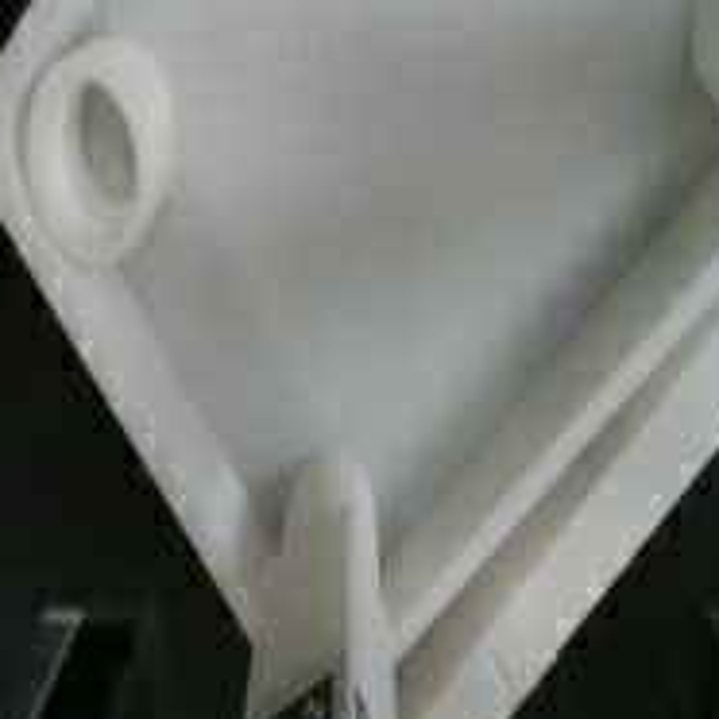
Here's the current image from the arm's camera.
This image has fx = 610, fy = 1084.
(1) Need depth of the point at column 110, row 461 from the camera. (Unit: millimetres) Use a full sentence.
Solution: The camera sees the point at column 110, row 461 at a depth of 218 millimetres.
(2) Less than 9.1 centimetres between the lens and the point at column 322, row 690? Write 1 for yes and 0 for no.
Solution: 0
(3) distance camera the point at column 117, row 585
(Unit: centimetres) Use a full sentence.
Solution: From the lens, the point at column 117, row 585 is about 22.9 centimetres away.
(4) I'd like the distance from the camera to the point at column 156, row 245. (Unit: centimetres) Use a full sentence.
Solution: Along the camera's viewing axis, the point at column 156, row 245 is 19.8 centimetres out.
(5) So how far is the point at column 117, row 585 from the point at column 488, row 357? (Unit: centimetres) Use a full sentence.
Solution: Measured point to point, the point at column 117, row 585 and the point at column 488, row 357 are 14.2 centimetres apart.
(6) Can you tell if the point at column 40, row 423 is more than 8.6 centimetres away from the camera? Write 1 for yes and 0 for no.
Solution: 1
